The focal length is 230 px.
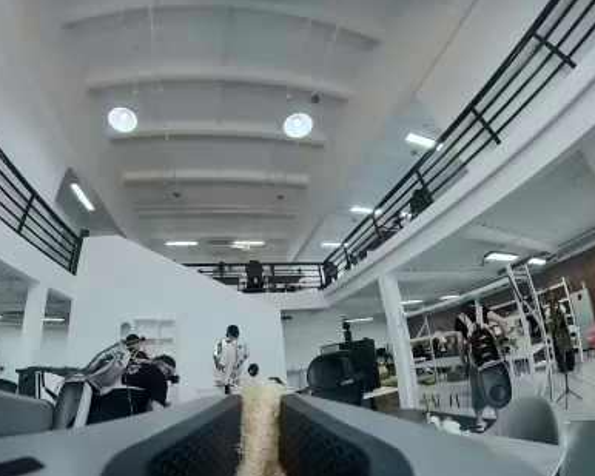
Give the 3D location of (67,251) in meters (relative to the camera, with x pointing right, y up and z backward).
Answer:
(-4.089, -0.061, -2.980)

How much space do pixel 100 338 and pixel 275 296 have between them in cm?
366.7

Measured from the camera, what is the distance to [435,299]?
18.088 feet

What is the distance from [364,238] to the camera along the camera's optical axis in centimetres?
497.3

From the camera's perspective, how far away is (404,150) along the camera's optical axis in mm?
5145

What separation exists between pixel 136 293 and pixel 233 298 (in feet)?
5.359

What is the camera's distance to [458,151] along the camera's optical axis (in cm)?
292.4

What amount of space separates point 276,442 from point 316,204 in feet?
21.314

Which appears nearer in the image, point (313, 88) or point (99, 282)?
point (99, 282)

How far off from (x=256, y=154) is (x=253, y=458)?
5908 mm

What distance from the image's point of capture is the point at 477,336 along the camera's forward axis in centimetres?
188.6

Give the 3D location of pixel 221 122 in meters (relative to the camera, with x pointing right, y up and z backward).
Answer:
(-1.561, 2.538, -4.699)

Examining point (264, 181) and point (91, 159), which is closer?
point (91, 159)

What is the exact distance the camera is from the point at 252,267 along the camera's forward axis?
5659mm

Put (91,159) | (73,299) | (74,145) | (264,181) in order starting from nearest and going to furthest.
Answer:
1. (73,299)
2. (74,145)
3. (91,159)
4. (264,181)

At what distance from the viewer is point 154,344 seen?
2808 mm

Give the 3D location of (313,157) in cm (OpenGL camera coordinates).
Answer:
(43.3, 206.2, -600.3)

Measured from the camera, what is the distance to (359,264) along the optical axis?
4.498 metres

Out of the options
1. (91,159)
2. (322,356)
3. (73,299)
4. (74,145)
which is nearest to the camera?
(322,356)

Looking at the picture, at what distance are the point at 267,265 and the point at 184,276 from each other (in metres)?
2.544

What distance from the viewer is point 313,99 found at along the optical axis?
471.1 centimetres

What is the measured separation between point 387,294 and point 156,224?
21.046 ft

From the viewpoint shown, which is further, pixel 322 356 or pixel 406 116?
pixel 406 116
